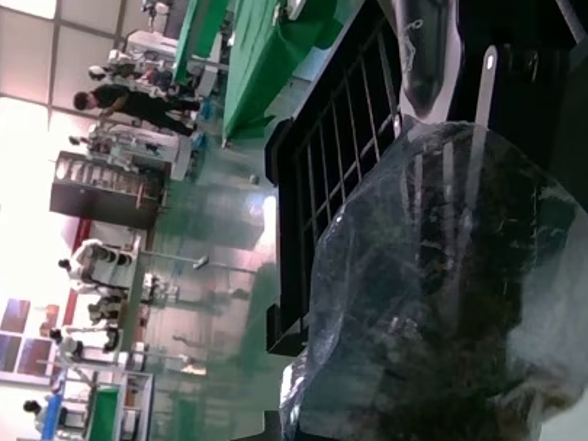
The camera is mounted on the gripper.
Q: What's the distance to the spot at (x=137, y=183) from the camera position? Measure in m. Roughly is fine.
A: 8.06
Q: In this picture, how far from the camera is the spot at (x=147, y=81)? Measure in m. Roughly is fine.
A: 6.22
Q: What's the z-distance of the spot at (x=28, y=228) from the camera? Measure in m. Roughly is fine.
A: 8.12
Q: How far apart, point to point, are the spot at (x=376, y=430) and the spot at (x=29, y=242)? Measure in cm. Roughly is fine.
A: 875
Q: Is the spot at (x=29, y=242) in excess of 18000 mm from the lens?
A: no
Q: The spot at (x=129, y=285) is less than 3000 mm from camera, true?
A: no
